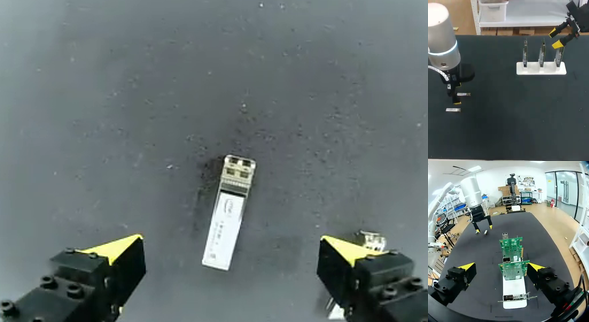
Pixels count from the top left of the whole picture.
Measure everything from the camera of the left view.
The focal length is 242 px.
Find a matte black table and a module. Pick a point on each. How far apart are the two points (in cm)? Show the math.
Matte black table: pixel (253, 21), depth ≈ 11.9 cm
Module: pixel (228, 213), depth ≈ 11.3 cm
Gap in the image plane ≈ 10.2 cm
Depth gap = 11.9 − 11.3 = 0.6 cm
Distance = √(gap in the image plane² + depth gap²) = √(10.2² + 0.6²) = 10.2 cm
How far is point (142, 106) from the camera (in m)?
0.123
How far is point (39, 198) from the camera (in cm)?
12.7
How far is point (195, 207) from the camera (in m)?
0.121
